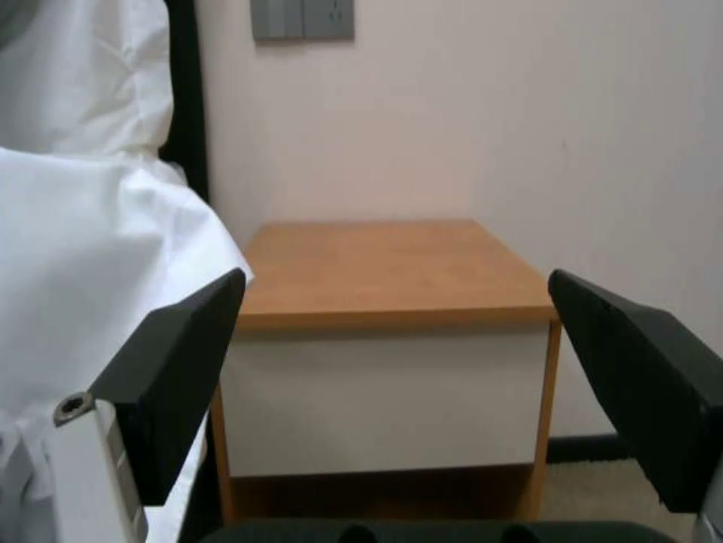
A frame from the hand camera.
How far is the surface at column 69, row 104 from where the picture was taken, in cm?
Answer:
40.8 centimetres
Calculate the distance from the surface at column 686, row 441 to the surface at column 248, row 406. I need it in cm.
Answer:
38.0 centimetres
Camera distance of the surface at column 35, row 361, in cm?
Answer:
11.8 centimetres
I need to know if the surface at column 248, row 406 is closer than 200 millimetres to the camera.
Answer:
Nope
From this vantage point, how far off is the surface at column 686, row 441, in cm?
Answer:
7.2 centimetres
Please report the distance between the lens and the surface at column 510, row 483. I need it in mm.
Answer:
505 millimetres
